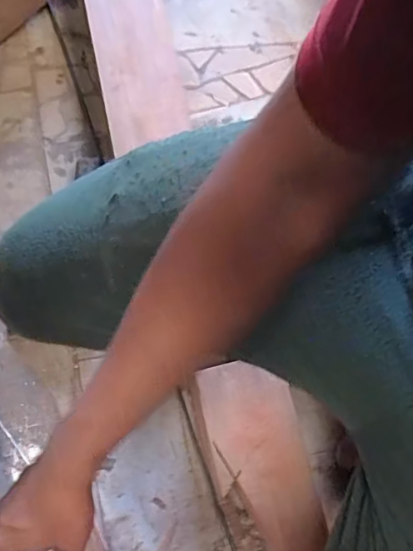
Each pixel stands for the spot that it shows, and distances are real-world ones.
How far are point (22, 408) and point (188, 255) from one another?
0.44 metres

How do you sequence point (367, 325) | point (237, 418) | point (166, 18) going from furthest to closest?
point (166, 18)
point (237, 418)
point (367, 325)

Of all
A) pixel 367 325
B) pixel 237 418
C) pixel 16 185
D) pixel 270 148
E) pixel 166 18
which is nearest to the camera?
pixel 270 148

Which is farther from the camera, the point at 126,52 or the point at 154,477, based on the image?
the point at 126,52

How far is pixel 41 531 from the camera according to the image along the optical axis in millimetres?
335

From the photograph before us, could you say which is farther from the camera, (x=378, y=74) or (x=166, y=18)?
(x=166, y=18)

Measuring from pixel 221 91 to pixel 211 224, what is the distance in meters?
0.57

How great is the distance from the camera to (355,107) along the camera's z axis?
0.24 meters

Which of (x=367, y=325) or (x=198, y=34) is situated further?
(x=198, y=34)

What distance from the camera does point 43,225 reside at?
0.37m

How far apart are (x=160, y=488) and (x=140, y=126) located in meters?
0.47

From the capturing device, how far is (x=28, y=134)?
74.6cm

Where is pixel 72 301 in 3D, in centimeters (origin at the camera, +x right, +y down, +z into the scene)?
(-10.0, 2.0, 36.2)

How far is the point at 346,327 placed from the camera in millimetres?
377

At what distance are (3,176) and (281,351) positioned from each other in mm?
520

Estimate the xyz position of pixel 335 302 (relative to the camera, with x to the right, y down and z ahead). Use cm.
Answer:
(8.9, 2.1, 37.5)

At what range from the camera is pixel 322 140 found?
250 millimetres

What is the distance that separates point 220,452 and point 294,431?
0.09 metres

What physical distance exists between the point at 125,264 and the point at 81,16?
639mm

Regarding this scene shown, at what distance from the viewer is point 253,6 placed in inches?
34.36

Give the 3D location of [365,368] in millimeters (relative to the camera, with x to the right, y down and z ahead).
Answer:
(113, 69, 377)

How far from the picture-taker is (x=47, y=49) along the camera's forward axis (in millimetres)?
795

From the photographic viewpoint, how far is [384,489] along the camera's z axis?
0.36 m
